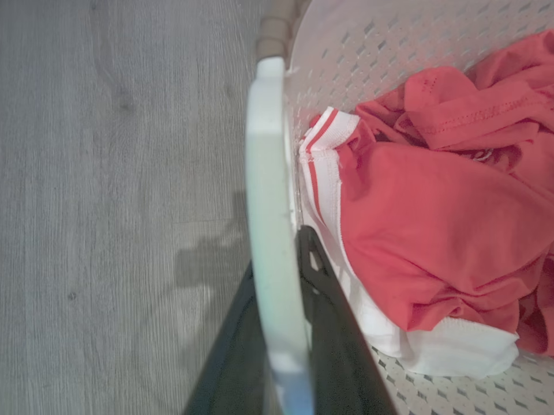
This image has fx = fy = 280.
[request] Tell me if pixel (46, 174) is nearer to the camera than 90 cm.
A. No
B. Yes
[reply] B.
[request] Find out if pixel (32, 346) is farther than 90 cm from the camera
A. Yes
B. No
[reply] B.
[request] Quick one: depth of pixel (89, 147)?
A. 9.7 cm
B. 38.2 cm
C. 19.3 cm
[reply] B.
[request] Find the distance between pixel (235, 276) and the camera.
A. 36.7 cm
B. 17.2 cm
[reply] A.
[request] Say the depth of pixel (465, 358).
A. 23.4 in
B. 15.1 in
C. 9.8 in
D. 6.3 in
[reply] D.
